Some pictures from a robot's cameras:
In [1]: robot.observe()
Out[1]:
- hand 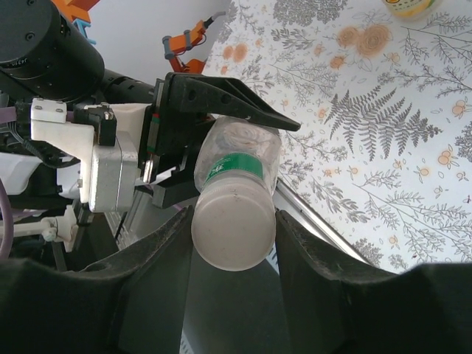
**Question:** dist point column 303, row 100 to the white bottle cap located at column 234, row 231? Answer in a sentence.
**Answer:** As the crow flies, point column 303, row 100 to the white bottle cap located at column 234, row 231 is 409 millimeters.

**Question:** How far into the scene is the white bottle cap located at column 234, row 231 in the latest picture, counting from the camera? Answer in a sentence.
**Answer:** The camera is separated from the white bottle cap located at column 234, row 231 in the latest picture by 131 millimeters.

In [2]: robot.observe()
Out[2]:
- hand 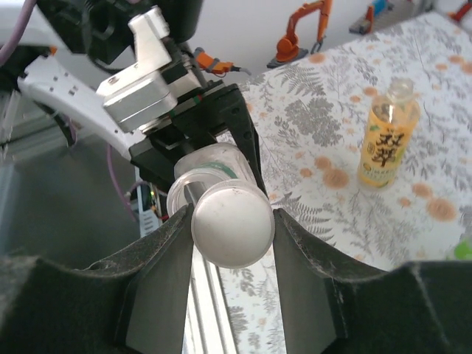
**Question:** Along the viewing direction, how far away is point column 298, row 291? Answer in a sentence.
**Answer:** The camera sees point column 298, row 291 at a depth of 88 millimeters.

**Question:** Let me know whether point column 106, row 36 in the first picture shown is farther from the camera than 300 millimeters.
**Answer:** Yes

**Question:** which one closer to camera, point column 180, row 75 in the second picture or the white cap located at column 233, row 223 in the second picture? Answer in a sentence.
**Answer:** Between point column 180, row 75 in the second picture and the white cap located at column 233, row 223 in the second picture, the one closer to the camera is the white cap located at column 233, row 223 in the second picture.

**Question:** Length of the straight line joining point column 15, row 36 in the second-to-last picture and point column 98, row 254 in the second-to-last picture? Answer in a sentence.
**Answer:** Taking depth into account, point column 15, row 36 in the second-to-last picture and point column 98, row 254 in the second-to-last picture are 1133 millimeters apart.

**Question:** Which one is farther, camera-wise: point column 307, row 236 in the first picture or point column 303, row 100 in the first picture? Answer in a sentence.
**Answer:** Between point column 307, row 236 in the first picture and point column 303, row 100 in the first picture, the greater distance from the camera belongs to point column 303, row 100 in the first picture.

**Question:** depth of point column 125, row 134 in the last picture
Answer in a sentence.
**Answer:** The distance from the camera to point column 125, row 134 in the last picture is 469 millimeters.

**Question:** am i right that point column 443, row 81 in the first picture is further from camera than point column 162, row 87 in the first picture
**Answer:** Yes

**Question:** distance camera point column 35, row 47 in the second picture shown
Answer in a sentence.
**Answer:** The camera sees point column 35, row 47 in the second picture shown at a depth of 412 millimeters.

